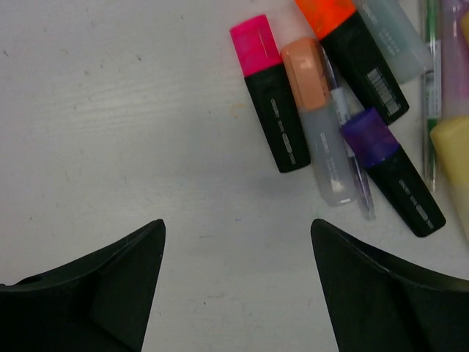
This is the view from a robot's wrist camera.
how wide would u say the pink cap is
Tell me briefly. 2.5 centimeters wide.
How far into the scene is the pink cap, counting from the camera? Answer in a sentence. It's roughly 18.7 centimeters from the lens.
